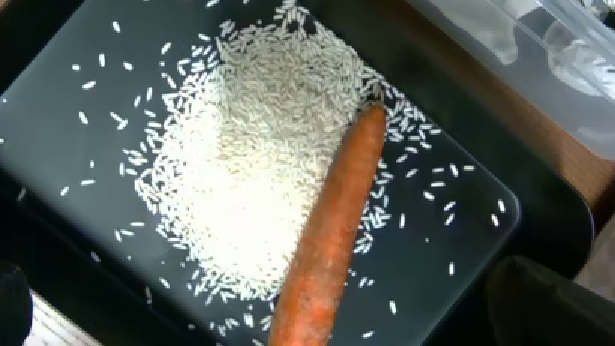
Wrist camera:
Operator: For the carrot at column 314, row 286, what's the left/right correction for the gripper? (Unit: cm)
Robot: right: 2.8 centimetres
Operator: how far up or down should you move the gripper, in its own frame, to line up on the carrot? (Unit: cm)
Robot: down: 9.8 centimetres
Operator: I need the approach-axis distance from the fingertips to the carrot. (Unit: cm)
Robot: around 9.5 centimetres
